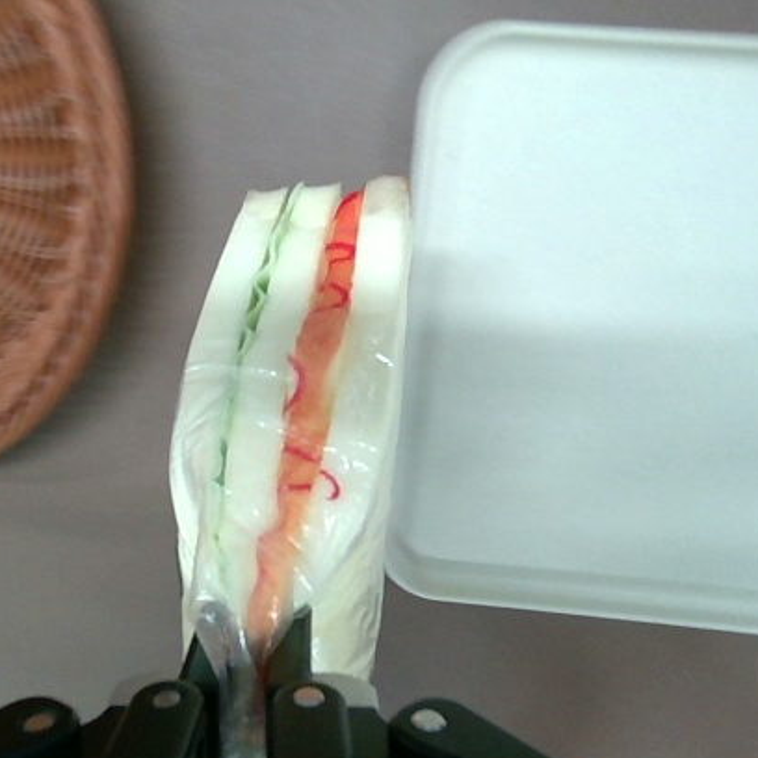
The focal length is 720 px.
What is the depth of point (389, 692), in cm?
40.2
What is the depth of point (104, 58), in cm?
26.0
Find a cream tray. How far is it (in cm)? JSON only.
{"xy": [660, 307], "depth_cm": 32.2}
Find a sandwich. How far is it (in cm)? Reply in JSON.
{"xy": [292, 420], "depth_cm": 15.6}
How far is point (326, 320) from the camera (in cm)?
16.7
